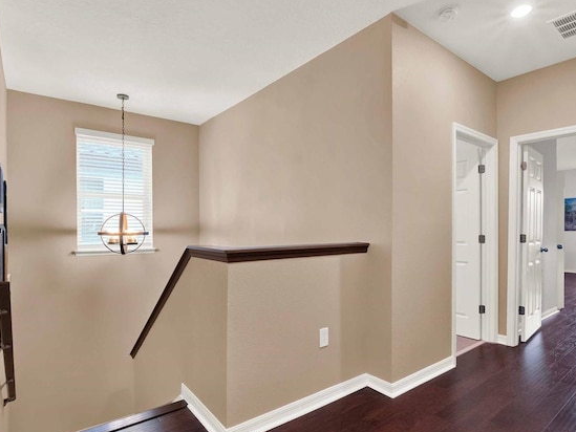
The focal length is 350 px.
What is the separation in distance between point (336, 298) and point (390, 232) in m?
0.62

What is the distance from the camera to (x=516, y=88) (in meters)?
3.54

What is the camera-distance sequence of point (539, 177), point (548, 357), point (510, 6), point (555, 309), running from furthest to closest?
point (555, 309) → point (539, 177) → point (548, 357) → point (510, 6)

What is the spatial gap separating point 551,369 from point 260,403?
8.14 ft

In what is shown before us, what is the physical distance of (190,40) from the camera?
297 cm

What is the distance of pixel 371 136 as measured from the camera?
8.81 ft

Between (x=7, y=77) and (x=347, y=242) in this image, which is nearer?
(x=347, y=242)

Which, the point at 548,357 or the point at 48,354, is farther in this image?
the point at 48,354

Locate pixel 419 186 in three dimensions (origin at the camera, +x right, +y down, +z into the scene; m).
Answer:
(1.01, -0.23, 2.73)

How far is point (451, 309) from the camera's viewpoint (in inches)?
118

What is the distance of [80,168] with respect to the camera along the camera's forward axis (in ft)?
14.7

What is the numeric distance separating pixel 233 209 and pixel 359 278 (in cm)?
237

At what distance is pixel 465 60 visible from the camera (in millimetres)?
3238

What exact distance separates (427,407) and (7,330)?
103 inches

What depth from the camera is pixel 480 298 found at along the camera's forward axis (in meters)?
3.56

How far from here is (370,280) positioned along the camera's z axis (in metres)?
2.66

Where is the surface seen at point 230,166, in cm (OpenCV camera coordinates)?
(-75, -65, 464)

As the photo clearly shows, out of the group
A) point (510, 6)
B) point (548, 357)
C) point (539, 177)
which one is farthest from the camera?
point (539, 177)

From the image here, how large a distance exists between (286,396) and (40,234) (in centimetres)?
360

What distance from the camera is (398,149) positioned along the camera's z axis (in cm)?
257

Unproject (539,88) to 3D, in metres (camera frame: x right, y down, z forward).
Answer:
(2.39, -1.20, 3.37)

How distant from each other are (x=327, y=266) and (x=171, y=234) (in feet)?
11.0

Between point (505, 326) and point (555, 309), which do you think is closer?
point (505, 326)
